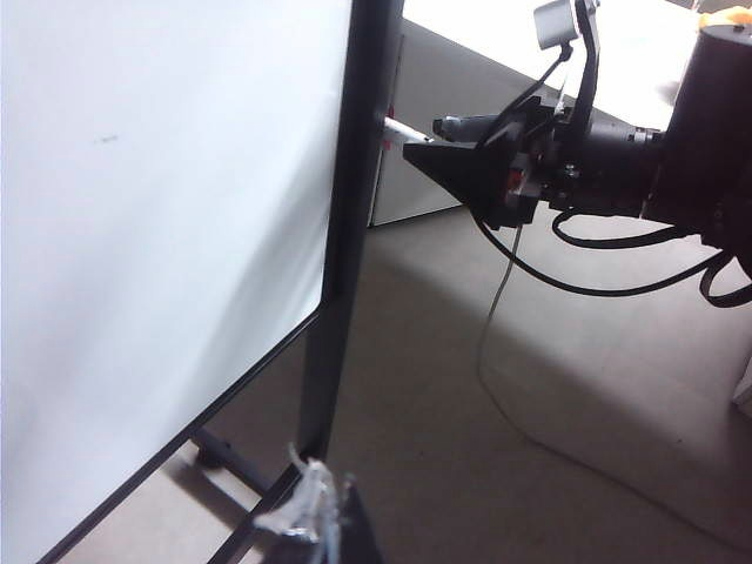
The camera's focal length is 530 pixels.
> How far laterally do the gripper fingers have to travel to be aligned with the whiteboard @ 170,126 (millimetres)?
left by 91
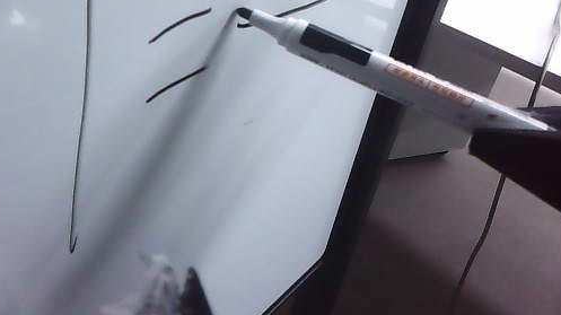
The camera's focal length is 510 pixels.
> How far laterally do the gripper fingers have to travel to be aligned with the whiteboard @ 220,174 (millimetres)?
right by 5
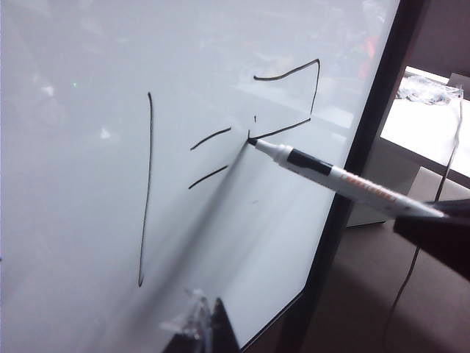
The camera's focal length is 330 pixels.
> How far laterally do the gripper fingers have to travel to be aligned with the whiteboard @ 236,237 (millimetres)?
right by 3
